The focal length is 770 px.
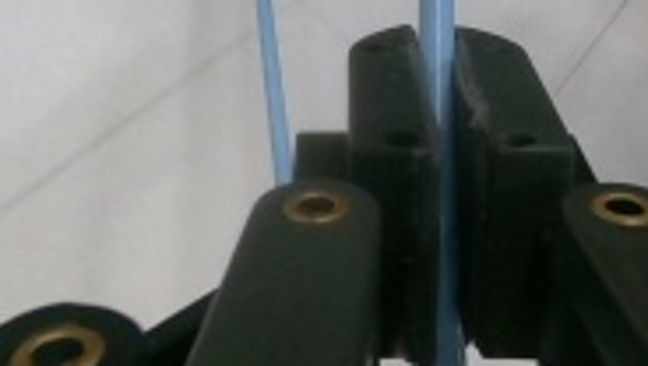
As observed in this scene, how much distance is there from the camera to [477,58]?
0.106 meters

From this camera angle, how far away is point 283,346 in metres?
0.061

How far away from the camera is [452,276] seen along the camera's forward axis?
0.318 ft

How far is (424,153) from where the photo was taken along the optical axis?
8.7cm

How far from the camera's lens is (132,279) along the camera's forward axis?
0.657 feet

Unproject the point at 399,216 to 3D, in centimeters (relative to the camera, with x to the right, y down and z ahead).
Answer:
(0.9, 0.4, 8.9)

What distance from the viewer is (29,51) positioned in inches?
8.89

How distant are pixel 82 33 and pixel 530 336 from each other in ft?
0.608

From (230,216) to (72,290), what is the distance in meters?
0.047

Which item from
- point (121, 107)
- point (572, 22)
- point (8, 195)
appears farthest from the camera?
point (572, 22)

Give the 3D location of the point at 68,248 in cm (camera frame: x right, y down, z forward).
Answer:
(-6.4, 1.6, 19.9)

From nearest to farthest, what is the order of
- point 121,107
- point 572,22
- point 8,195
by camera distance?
point 8,195, point 121,107, point 572,22

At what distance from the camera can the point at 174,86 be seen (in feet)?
0.775

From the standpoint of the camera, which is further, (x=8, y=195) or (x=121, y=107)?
(x=121, y=107)

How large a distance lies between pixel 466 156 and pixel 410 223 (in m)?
0.012

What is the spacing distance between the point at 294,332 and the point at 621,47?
0.304m

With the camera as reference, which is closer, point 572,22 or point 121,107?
point 121,107

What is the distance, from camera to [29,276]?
0.631ft

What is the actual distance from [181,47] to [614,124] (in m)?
0.170

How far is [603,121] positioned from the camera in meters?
0.295

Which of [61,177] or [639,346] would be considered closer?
[639,346]

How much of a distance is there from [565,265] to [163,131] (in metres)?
0.168

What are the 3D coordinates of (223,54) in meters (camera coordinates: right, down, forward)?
(-0.032, -0.042, 0.249)
